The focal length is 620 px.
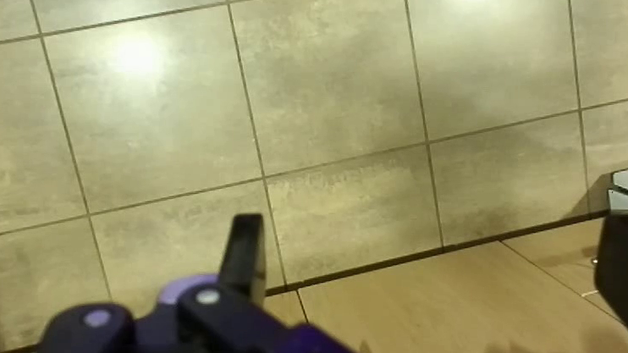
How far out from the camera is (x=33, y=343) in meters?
1.235

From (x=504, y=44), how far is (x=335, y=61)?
0.356 metres

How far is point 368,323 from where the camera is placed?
99.5cm

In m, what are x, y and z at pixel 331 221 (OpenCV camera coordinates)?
(0.036, 0.093, 1.279)

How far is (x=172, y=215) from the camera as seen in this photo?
1.242 metres

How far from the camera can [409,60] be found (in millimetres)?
1257

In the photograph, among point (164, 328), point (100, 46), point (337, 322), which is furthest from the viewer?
point (100, 46)

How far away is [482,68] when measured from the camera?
1.280 metres

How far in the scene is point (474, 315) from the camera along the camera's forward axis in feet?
3.125

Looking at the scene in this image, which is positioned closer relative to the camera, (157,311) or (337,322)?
(157,311)

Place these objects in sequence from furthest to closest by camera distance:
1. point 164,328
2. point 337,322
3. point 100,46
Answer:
point 100,46 → point 337,322 → point 164,328

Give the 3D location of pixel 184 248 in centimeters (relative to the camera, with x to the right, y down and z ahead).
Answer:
(-26.2, 14.5, 125.6)

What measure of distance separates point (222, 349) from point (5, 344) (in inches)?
51.64

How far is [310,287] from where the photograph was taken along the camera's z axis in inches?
46.68

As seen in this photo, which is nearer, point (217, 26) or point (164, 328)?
point (164, 328)

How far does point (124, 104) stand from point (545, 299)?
82.9 centimetres

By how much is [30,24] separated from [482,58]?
883 millimetres

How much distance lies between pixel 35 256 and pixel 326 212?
0.576 m

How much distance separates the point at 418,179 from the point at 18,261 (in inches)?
32.02

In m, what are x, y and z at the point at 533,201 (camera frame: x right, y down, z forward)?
(0.473, 0.055, 1.336)

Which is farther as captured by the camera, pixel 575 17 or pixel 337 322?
pixel 575 17

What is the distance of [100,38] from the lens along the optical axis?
3.860ft

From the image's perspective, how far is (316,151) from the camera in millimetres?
1254
